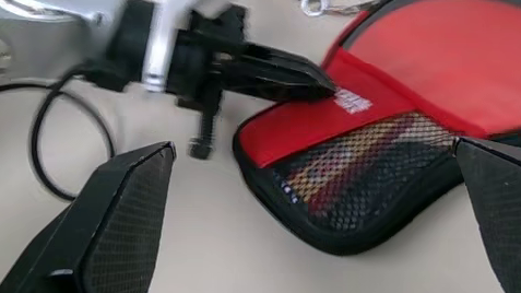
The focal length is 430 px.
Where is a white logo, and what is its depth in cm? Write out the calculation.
Pixel: (350, 102)
Edge pixels: (336, 95), (365, 110)
Size in pixels = sqrt((365 - 336)^2 + (110 - 95)^2) = 33 px
Actual size: about 2.3 cm
Distance = focal length * actual size / size in pixels = 430 * 2.3 / 33 = 30.0 cm
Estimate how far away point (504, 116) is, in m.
0.286
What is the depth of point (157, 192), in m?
0.093
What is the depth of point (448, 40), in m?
0.335
